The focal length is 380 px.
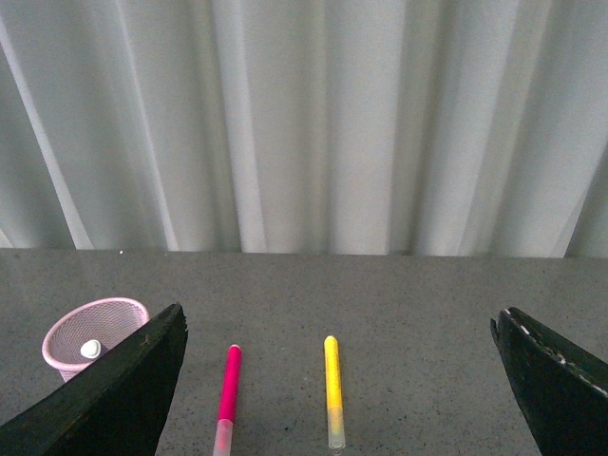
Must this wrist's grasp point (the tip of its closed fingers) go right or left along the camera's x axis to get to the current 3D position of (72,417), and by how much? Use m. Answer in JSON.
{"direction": "left", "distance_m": 0.046}

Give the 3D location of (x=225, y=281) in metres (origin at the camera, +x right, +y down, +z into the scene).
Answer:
(-0.121, 0.076, 0.583)

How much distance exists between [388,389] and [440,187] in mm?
329

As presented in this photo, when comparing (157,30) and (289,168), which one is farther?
(289,168)

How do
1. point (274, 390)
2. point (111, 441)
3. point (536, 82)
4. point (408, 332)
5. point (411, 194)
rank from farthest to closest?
point (411, 194) → point (536, 82) → point (408, 332) → point (274, 390) → point (111, 441)

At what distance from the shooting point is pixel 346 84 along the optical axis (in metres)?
0.52

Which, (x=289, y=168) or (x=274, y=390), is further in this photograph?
(x=289, y=168)

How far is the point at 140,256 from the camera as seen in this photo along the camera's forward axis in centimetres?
64.5

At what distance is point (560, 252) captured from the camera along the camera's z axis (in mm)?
629

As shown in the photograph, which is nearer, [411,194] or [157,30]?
[157,30]

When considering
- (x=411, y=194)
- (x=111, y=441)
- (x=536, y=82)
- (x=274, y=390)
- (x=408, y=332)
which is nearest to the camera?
(x=111, y=441)

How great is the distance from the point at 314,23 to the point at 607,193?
52.0 centimetres

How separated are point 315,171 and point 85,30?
376 millimetres

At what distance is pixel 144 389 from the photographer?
0.08 m

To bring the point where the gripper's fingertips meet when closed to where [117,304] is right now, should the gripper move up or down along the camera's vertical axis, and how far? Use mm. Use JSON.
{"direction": "down", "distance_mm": 45}

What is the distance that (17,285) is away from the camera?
1.907 ft

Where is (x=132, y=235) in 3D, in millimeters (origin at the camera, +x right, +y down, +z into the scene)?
(-316, 5, 694)

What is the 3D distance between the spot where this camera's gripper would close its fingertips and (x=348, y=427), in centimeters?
32.1

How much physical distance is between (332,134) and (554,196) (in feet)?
1.18

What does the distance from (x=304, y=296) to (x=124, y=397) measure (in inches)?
18.90

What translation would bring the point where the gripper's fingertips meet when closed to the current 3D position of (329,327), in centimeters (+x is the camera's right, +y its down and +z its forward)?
(2.5, 10.0, 39.1)

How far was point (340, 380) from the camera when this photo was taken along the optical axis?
0.42m

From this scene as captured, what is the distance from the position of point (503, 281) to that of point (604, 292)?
0.458 ft

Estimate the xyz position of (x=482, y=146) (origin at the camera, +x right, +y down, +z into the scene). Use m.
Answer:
(0.254, -0.123, 0.537)

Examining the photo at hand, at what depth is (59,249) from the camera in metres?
0.67

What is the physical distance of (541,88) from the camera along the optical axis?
0.53m

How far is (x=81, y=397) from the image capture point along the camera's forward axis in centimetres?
6.6
